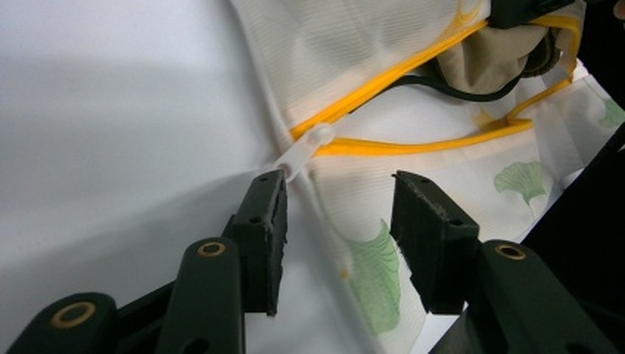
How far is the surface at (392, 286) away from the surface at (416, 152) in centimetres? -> 7.8 centimeters.
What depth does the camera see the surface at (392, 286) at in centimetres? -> 13.8 centimeters.
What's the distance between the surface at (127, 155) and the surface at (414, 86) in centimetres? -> 17.0 centimeters.
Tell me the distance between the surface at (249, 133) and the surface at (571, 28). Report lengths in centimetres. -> 22.9 centimeters.
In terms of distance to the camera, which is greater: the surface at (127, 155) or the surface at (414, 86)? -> The surface at (414, 86).
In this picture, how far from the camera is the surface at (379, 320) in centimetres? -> 12.8 centimeters.
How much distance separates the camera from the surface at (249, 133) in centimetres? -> 12.1 centimeters.
